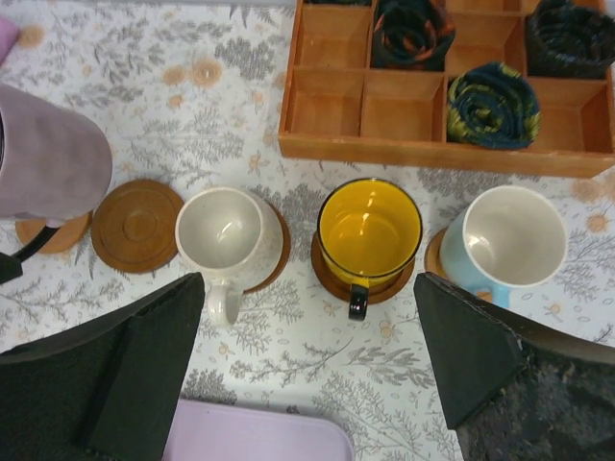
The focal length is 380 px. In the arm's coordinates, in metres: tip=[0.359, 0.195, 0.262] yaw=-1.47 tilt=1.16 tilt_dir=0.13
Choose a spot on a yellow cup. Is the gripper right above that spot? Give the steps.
Yellow cup: at (370, 226)
Spot straight below the gripper: (328, 320)
Error right in the image: about 0.047 m
Error up in the image: about 0.097 m
Image right, in the arm's axes = (cos(yaw), sin(yaw)) = (cos(-1.47), sin(-1.47)) = (0.101, -0.995)
Image up, in the arm's axes = (-sin(yaw), cos(yaw)) = (0.995, 0.101)
Move = error right * image right + error up * image up = 0.047 * (0.101, -0.995) + 0.097 * (0.995, 0.101) = (0.101, -0.037) m
Goal = tip + move = (0.359, 0.195) + (0.101, -0.037) = (0.460, 0.158) m
Length of the move = sqrt(0.101^2 + (-0.037)^2) = 0.108 m
Lined up (within 0.02 m)? 0.108 >= 0.02, so no
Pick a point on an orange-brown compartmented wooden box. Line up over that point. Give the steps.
Orange-brown compartmented wooden box: at (349, 110)
Spot straight below the gripper: (328, 320)
Error right in the image: about 0.029 m
Error up in the image: about 0.242 m
Image right, in the arm's axes = (cos(yaw), sin(yaw)) = (cos(-1.47), sin(-1.47)) = (0.101, -0.995)
Image up, in the arm's axes = (-sin(yaw), cos(yaw)) = (0.995, 0.101)
Move = error right * image right + error up * image up = 0.029 * (0.101, -0.995) + 0.242 * (0.995, 0.101) = (0.244, -0.004) m
Goal = tip + move = (0.359, 0.195) + (0.244, -0.004) = (0.603, 0.191) m
Length of the move = sqrt(0.244^2 + (-0.004)^2) = 0.244 m
Lined up before moving (within 0.02 m)? 0.244 >= 0.02, so no
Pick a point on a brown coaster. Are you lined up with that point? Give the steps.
Brown coaster: at (133, 225)
Spot straight below the gripper: (328, 320)
Error right in the image: about -0.218 m
Error up in the image: about 0.104 m
Image right, in the arm's axes = (cos(yaw), sin(yaw)) = (cos(-1.47), sin(-1.47)) = (0.101, -0.995)
Image up, in the arm's axes = (-sin(yaw), cos(yaw)) = (0.995, 0.101)
Move = error right * image right + error up * image up = -0.218 * (0.101, -0.995) + 0.104 * (0.995, 0.101) = (0.081, 0.227) m
Goal = tip + move = (0.359, 0.195) + (0.081, 0.227) = (0.440, 0.422) m
Length of the move = sqrt(0.081^2 + 0.227^2) = 0.241 m
Lined up (within 0.02 m)? 0.241 >= 0.02, so no
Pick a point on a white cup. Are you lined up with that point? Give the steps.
White cup: at (229, 237)
Spot straight below the gripper: (328, 320)
Error right in the image: about -0.103 m
Error up in the image: about 0.085 m
Image right, in the arm's axes = (cos(yaw), sin(yaw)) = (cos(-1.47), sin(-1.47)) = (0.101, -0.995)
Image up, in the arm's axes = (-sin(yaw), cos(yaw)) = (0.995, 0.101)
Move = error right * image right + error up * image up = -0.103 * (0.101, -0.995) + 0.085 * (0.995, 0.101) = (0.074, 0.111) m
Goal = tip + move = (0.359, 0.195) + (0.074, 0.111) = (0.433, 0.306) m
Length of the move = sqrt(0.074^2 + 0.111^2) = 0.133 m
Lined up (within 0.02 m)? 0.133 >= 0.02, so no
